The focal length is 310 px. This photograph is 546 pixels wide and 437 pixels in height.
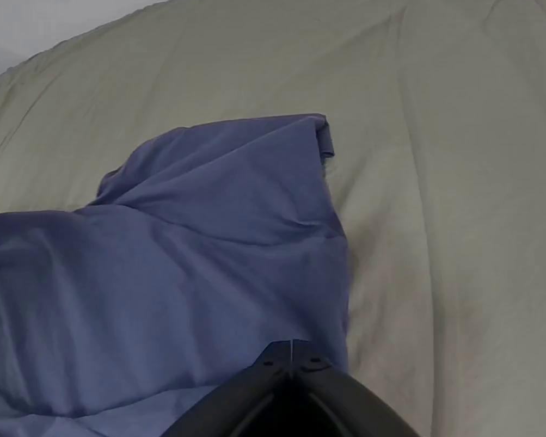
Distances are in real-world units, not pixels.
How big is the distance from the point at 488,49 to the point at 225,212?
15.10 inches

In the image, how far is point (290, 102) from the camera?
290mm

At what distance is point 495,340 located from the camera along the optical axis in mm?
144

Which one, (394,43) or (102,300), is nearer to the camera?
(102,300)

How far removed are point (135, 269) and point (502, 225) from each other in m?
0.264

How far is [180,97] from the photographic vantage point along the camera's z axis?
337 mm

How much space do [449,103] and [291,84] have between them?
0.536 ft

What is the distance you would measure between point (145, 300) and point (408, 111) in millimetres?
267

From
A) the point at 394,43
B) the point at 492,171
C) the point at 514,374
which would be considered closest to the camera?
the point at 514,374

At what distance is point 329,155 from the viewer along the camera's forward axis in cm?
24.2

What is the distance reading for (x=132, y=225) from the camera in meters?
0.220

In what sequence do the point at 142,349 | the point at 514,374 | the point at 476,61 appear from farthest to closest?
the point at 476,61
the point at 142,349
the point at 514,374

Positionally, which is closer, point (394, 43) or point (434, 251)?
point (434, 251)

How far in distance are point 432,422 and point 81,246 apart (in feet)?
0.883

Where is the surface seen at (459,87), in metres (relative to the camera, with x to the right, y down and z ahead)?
(0.191, -0.136, 0.262)

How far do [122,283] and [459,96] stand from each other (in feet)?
1.119

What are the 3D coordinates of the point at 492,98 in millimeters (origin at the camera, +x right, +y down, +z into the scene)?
(222, -122, 246)

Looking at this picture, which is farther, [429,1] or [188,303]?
[429,1]

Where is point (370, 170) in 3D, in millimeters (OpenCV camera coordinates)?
(75, -37, 227)

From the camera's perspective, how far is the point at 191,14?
560mm

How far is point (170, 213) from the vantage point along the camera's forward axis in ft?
0.731

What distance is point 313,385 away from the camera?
0.077 m

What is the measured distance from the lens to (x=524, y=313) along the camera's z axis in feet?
0.479
